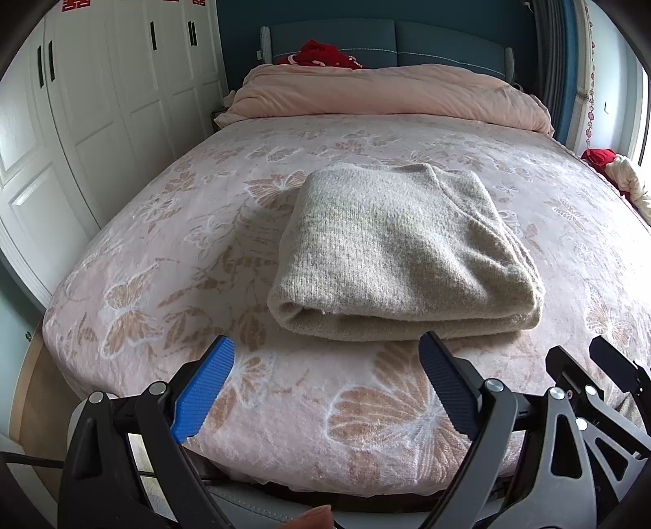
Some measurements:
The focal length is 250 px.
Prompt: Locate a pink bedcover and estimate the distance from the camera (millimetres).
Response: <171, 252>, 287 mm

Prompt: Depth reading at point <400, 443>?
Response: About 131 mm.

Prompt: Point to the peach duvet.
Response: <391, 92>

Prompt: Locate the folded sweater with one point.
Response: <401, 252>

